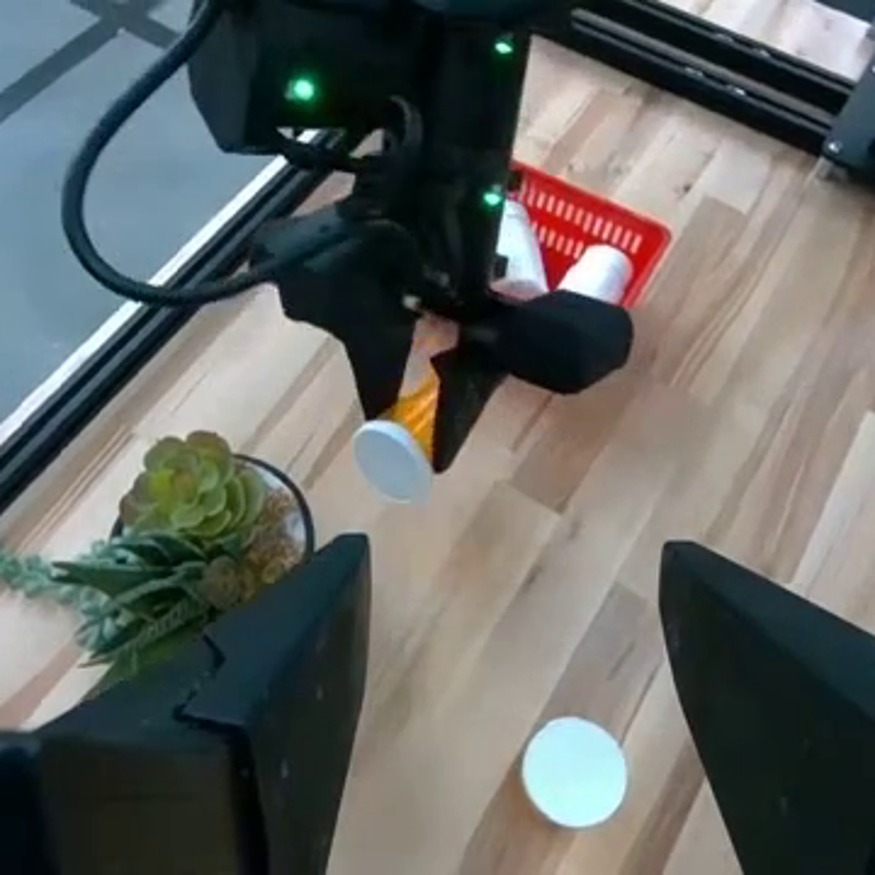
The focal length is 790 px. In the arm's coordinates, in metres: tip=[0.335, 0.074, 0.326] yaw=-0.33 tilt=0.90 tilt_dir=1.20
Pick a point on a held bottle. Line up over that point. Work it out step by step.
Held bottle: at (409, 443)
Spot straight below the gripper: (446, 828)
Error right in the image ≈ -0.022 m
Error up in the image ≈ 0.160 m
Image right, in the arm's axes = (cos(yaw), sin(yaw)) = (cos(-0.33), sin(-0.33)) = (0.946, -0.324)
Image up, in the arm's axes = (-sin(yaw), cos(yaw)) = (0.324, 0.946)
Move = error right · image right + error up · image up = -0.022 · (0.946, -0.324) + 0.160 · (0.324, 0.946) = (0.031, 0.158) m
New position = tip + move = (0.335, 0.074) + (0.031, 0.158) = (0.366, 0.232) m
Length of the move = √(0.031² + 0.158²) = 0.161 m
Already lined up (within 0.02 m)? 0.161 ≥ 0.02, so no
